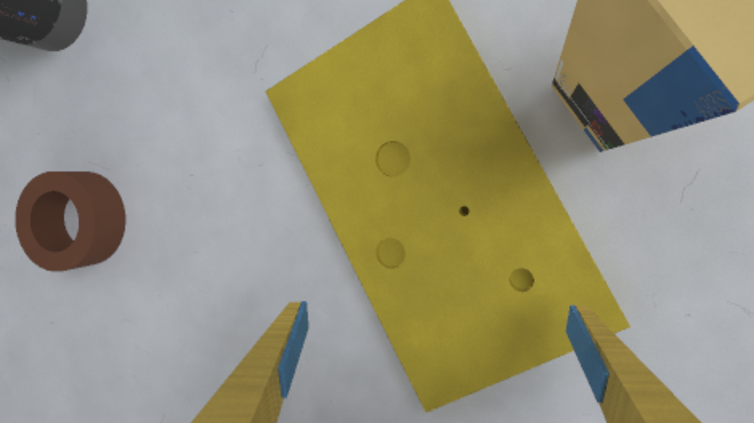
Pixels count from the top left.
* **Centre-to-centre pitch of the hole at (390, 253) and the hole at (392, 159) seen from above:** 4.2 centimetres
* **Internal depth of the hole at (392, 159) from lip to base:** 0.3 centimetres
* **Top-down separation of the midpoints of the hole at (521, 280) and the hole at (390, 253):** 5.8 centimetres
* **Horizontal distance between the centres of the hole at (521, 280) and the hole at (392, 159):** 7.6 centimetres
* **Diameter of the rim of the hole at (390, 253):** 1.4 centimetres
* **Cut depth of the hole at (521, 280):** 0.5 centimetres
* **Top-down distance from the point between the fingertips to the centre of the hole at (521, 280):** 3.0 centimetres
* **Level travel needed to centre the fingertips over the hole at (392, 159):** 6.4 centimetres
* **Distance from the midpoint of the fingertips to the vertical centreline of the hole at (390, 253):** 3.2 centimetres
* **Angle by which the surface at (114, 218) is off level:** 90°
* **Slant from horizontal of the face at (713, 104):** 90°
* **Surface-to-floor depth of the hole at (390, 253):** 0.3 centimetres
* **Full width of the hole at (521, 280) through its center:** 1.0 centimetres
